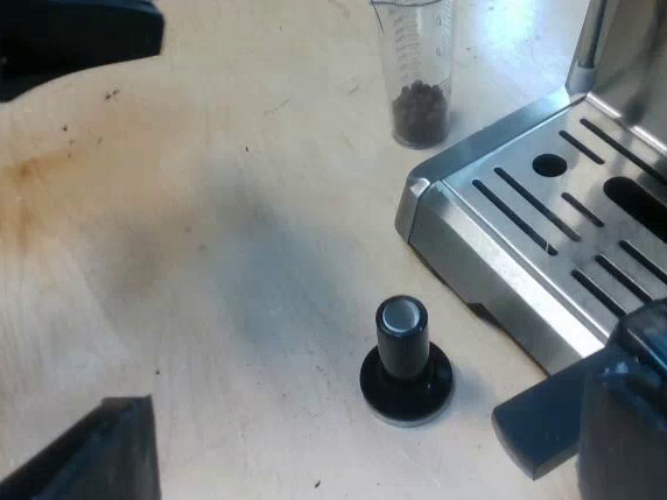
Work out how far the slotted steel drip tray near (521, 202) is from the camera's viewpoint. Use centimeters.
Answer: 38.3 centimeters
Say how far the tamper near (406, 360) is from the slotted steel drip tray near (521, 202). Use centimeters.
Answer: 11.1 centimeters
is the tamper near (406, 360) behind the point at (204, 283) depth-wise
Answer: nope
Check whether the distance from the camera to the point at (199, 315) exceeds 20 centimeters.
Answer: yep
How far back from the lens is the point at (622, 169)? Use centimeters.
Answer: 39.0 centimeters
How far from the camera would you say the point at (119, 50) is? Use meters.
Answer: 0.307 meters
